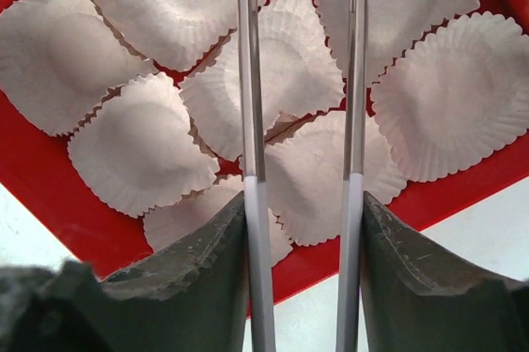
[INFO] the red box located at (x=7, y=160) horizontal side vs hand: Left
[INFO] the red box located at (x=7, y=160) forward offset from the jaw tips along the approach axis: 4.5 cm
